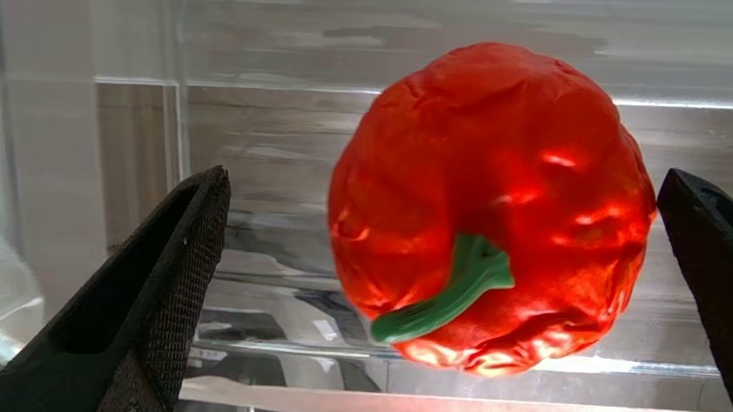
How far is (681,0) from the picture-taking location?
0.210 meters

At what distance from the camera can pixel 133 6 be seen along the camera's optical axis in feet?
0.783

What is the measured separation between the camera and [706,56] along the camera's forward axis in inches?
8.37

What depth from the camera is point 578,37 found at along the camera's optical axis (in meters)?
0.218

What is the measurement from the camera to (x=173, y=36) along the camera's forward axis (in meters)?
0.240

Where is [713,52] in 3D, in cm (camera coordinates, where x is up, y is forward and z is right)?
(6.0, 21.2, 13.5)

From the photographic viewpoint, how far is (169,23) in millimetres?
239

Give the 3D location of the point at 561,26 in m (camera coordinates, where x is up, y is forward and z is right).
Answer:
(0.071, 0.218, 0.077)

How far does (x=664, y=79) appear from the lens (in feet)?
0.712

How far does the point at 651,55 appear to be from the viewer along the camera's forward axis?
215 mm

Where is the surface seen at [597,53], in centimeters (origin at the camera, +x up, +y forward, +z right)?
(6.0, 21.8, 9.1)

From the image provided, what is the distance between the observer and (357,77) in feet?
0.763
